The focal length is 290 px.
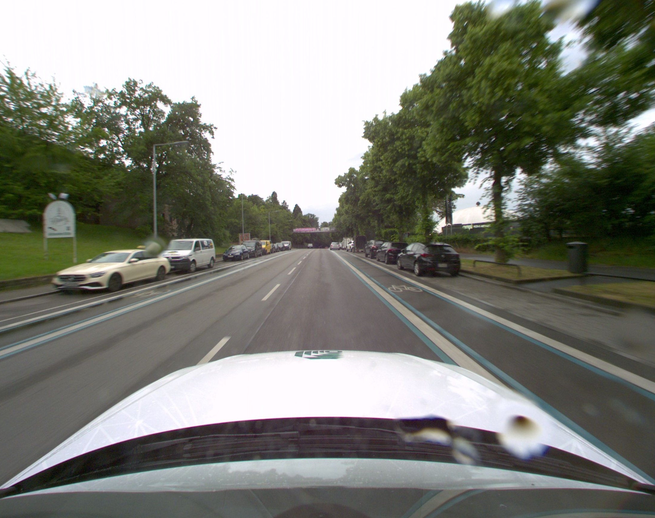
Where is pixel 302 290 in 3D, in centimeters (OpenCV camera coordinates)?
(-76, 94, 889)

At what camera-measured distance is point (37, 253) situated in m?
15.7

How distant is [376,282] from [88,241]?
25192 mm

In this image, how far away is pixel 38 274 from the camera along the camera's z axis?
1120 cm

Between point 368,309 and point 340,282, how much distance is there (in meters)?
4.14

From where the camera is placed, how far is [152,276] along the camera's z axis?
40.9 feet

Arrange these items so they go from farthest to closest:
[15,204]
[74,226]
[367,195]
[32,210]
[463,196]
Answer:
[463,196], [367,195], [32,210], [15,204], [74,226]

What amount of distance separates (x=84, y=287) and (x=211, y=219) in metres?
31.1

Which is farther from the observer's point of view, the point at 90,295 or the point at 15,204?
the point at 15,204

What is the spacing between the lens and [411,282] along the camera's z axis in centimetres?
1060

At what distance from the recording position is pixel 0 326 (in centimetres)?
596

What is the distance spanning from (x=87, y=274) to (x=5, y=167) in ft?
57.6

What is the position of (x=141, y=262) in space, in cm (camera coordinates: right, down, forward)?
(-767, 14, 1168)

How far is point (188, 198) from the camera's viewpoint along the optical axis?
38.5m

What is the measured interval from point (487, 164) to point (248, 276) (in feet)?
36.0

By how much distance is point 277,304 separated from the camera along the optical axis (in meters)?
7.21

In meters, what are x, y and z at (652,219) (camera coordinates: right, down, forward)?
(14.37, -1.74, 13.49)

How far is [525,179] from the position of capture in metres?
18.5

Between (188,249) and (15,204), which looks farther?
(15,204)

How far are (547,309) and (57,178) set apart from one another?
30.6 meters

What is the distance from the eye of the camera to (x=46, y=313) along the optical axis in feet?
22.8

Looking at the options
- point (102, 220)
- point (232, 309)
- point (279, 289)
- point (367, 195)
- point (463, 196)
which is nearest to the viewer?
point (232, 309)

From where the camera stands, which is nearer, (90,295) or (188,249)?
(90,295)
